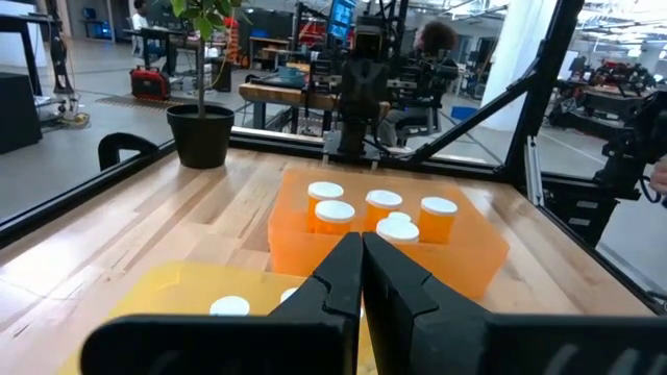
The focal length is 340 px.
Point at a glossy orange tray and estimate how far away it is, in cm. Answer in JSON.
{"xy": [464, 261], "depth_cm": 35.0}
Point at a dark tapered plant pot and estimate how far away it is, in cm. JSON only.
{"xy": [202, 134], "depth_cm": 60.3}
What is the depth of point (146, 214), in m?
0.47
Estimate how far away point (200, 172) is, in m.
0.62
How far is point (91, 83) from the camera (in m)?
4.74
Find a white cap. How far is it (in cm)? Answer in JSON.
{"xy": [394, 229], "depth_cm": 36.0}
